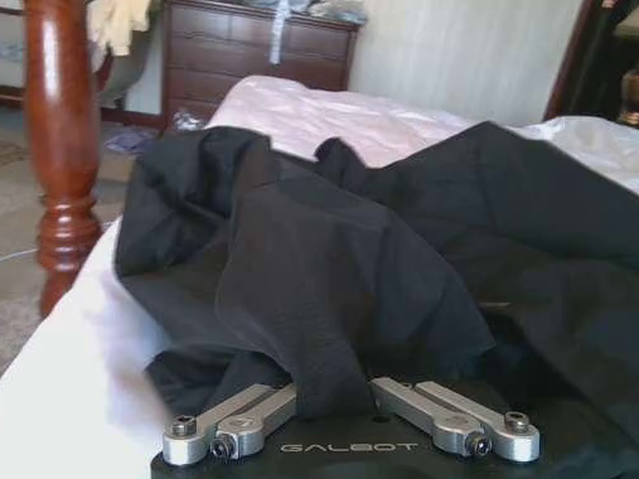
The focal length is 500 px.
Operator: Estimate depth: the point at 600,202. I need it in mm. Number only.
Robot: 469
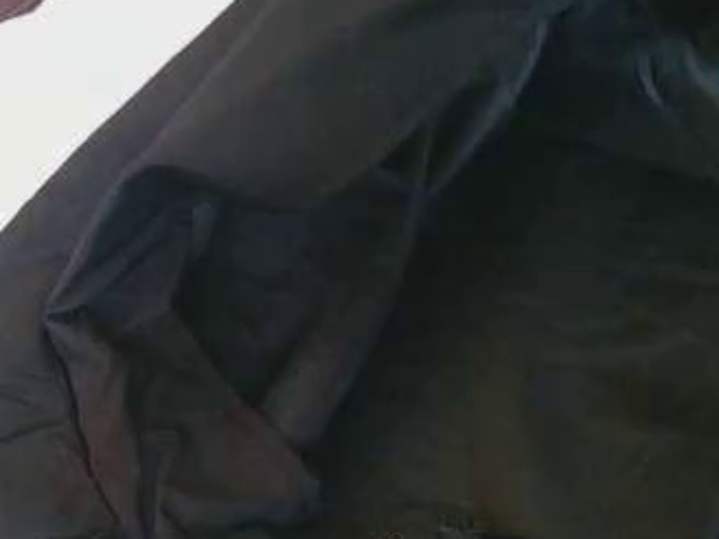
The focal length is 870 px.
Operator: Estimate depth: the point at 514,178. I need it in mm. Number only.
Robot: 306
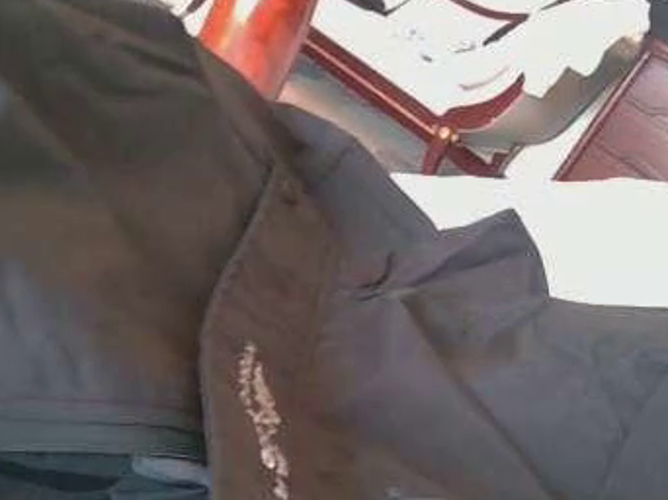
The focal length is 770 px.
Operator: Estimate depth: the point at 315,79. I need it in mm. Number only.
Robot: 3834
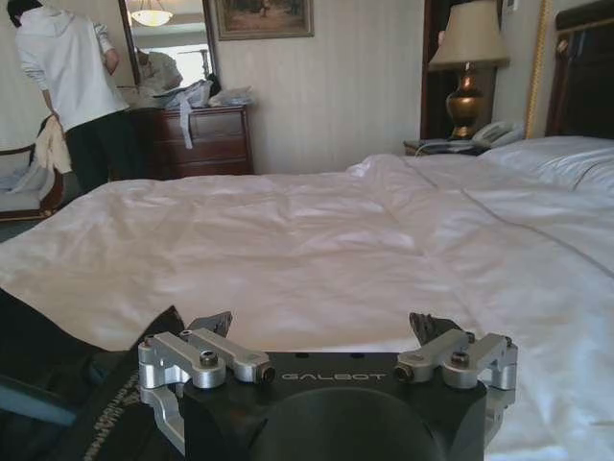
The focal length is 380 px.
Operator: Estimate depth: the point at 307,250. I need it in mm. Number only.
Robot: 808
